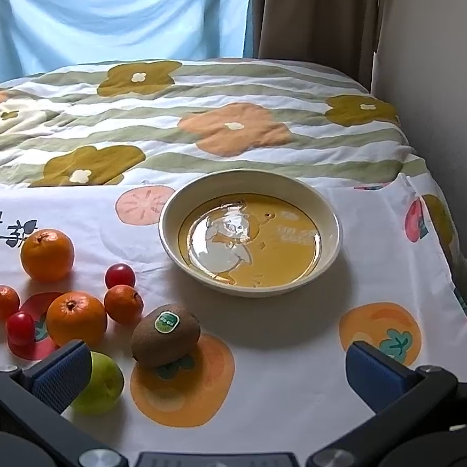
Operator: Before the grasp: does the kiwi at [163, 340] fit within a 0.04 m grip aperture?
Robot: no
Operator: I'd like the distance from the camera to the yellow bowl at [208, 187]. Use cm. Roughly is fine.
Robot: 50 cm
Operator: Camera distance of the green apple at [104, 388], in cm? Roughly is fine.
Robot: 29 cm
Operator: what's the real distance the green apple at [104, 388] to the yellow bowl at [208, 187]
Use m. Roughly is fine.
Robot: 0.29 m
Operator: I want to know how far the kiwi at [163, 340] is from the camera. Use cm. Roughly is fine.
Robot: 33 cm
